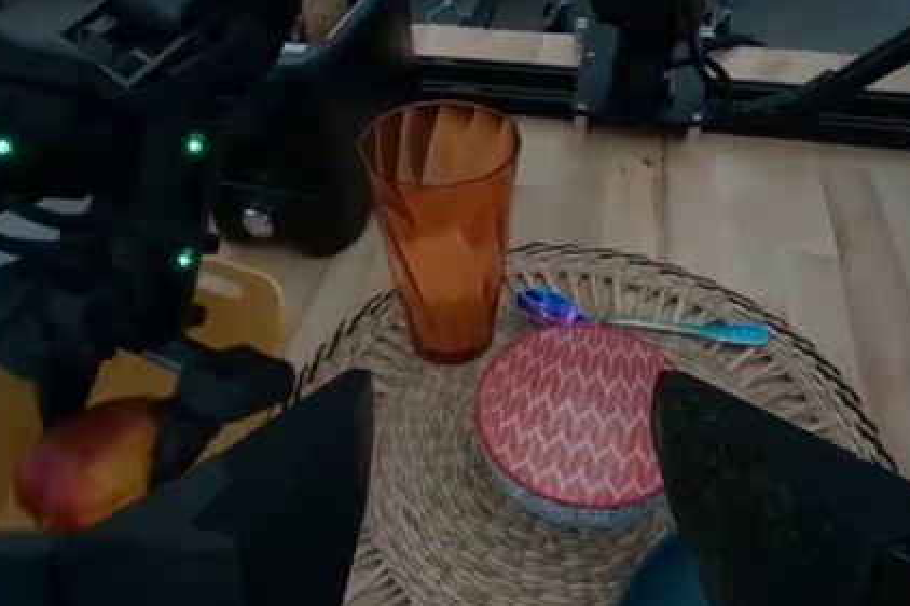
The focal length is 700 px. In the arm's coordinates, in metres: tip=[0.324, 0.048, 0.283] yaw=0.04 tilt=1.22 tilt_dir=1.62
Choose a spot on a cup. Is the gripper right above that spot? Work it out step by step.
Cup: pixel (440, 147)
Going straight down, the gripper lands: below the picture
Error right in the picture ≈ -0.027 m
Error up in the picture ≈ 0.316 m
Picture right, in the arm's axes = (cos(yaw), sin(yaw)) = (cos(0.04), sin(0.04)) = (0.999, 0.040)
Picture up, in the arm's axes = (-sin(yaw), cos(yaw)) = (-0.040, 0.999)
Move = error right * picture right + error up * picture up = -0.027 * (0.999, 0.040) + 0.316 * (-0.040, 0.999) = (-0.040, 0.315) m
Goal = tip + move = (0.324, 0.048) + (-0.040, 0.315) = (0.284, 0.363) m
Length of the move = sqrt((-0.040)^2 + 0.315^2) = 0.318 m
Lined up (within 0.02 m)? 0.318 >= 0.02, so no
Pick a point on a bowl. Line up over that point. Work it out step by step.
Bowl: pixel (566, 389)
Going straight down, the gripper lands: below the picture
Error right in the picture ≈ 0.042 m
Error up in the picture ≈ 0.193 m
Picture right, in the arm's axes = (cos(yaw), sin(yaw)) = (cos(0.04), sin(0.04)) = (0.999, 0.040)
Picture up, in the arm's axes = (-sin(yaw), cos(yaw)) = (-0.040, 0.999)
Move = error right * picture right + error up * picture up = 0.042 * (0.999, 0.040) + 0.193 * (-0.040, 0.999) = (0.034, 0.194) m
Goal = tip + move = (0.324, 0.048) + (0.034, 0.194) = (0.358, 0.242) m
Length of the move = sqrt(0.034^2 + 0.194^2) = 0.197 m
Already lined up (within 0.02 m)? 0.197 >= 0.02, so no
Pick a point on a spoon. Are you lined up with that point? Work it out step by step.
Spoon: pixel (540, 303)
Going straight down, the gripper lands: below the picture
Error right in the picture ≈ 0.037 m
Error up in the picture ≈ 0.298 m
Picture right, in the arm's axes = (cos(yaw), sin(yaw)) = (cos(0.04), sin(0.04)) = (0.999, 0.040)
Picture up, in the arm's axes = (-sin(yaw), cos(yaw)) = (-0.040, 0.999)
Move = error right * picture right + error up * picture up = 0.037 * (0.999, 0.040) + 0.298 * (-0.040, 0.999) = (0.025, 0.299) m
Goal = tip + move = (0.324, 0.048) + (0.025, 0.299) = (0.349, 0.347) m
Length of the move = sqrt(0.025^2 + 0.299^2) = 0.300 m
Lined up (within 0.02 m)? 0.300 >= 0.02, so no
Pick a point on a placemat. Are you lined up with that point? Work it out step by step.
Placemat: pixel (484, 589)
Going straight down, the gripper lands: below the picture
Error right in the picture ≈ -0.008 m
Error up in the picture ≈ 0.108 m
Picture right, in the arm's axes = (cos(yaw), sin(yaw)) = (cos(0.04), sin(0.04)) = (0.999, 0.040)
Picture up, in the arm's axes = (-sin(yaw), cos(yaw)) = (-0.040, 0.999)
Move = error right * picture right + error up * picture up = -0.008 * (0.999, 0.040) + 0.108 * (-0.040, 0.999) = (-0.012, 0.108) m
Goal = tip + move = (0.324, 0.048) + (-0.012, 0.108) = (0.312, 0.156) m
Length of the move = sqrt((-0.012)^2 + 0.108^2) = 0.109 m
Lined up (within 0.02 m)? 0.109 >= 0.02, so no
